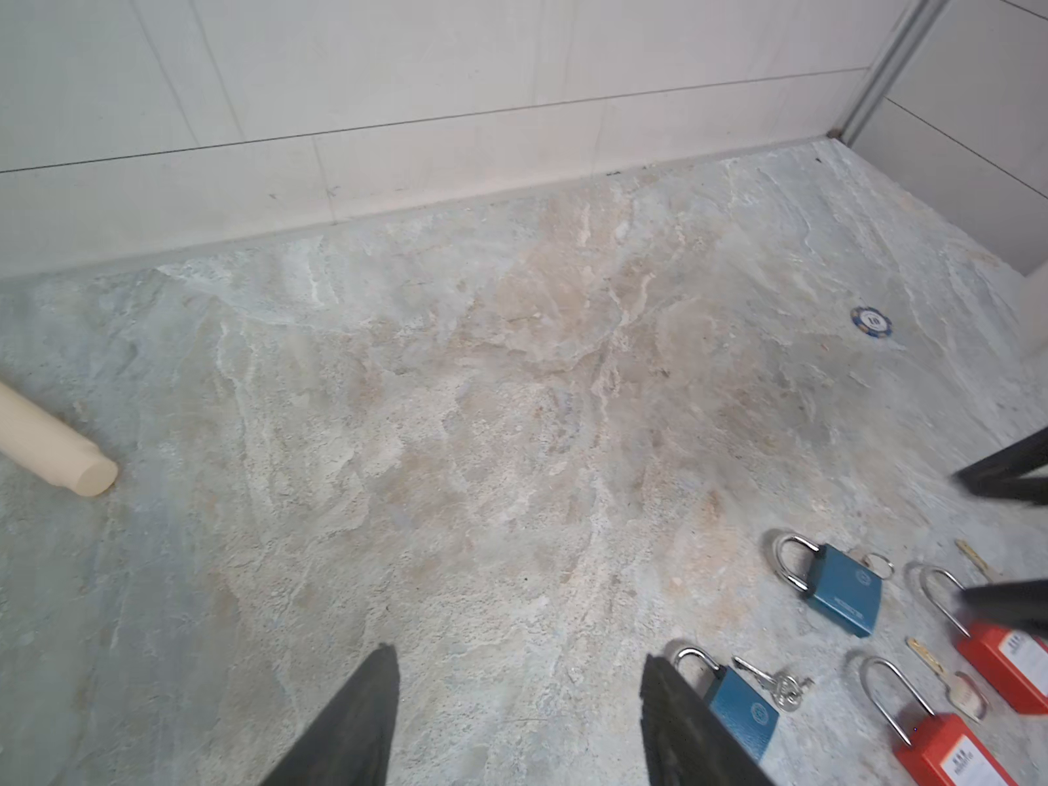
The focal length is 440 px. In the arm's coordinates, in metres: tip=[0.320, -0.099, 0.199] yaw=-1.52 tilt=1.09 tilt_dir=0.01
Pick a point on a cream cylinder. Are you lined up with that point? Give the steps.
Cream cylinder: pixel (7, 416)
Going straight down, the gripper lands at: (483, 725)
Gap right in the picture ~ -0.323 m
Gap up in the picture ~ 0.163 m
Picture right, in the arm's axes = (cos(yaw), sin(yaw)) = (cos(-1.52), sin(-1.52)) = (0.051, -0.999)
Picture up, in the arm's axes = (-sin(yaw), cos(yaw)) = (0.999, 0.051)
Move = gap right * picture right + gap up * picture up = -0.323 * (0.051, -0.999) + 0.163 * (0.999, 0.051) = (0.146, 0.331) m
New position = tip + move = (0.320, -0.099) + (0.146, 0.331) = (0.466, 0.232) m
Length of the move = sqrt(0.146**2 + 0.331**2) = 0.362 m
Lined up (within 0.02 m)? 0.362 >= 0.02, so no
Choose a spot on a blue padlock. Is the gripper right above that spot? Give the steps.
Blue padlock: pixel (841, 587)
Going straight down, the gripper lands at: (483, 725)
Gap right in the picture ~ 0.238 m
Gap up in the picture ~ 0.069 m
Picture right, in the arm's axes = (cos(yaw), sin(yaw)) = (cos(-1.52), sin(-1.52)) = (0.051, -0.999)
Picture up, in the arm's axes = (-sin(yaw), cos(yaw)) = (0.999, 0.051)
Move = gap right * picture right + gap up * picture up = 0.238 * (0.051, -0.999) + 0.069 * (0.999, 0.051) = (0.081, -0.234) m
New position = tip + move = (0.320, -0.099) + (0.081, -0.234) = (0.401, -0.333) m
Length of the move = sqrt(0.081**2 + (-0.234)**2) = 0.248 m
Lined up (within 0.02 m)? 0.248 >= 0.02, so no
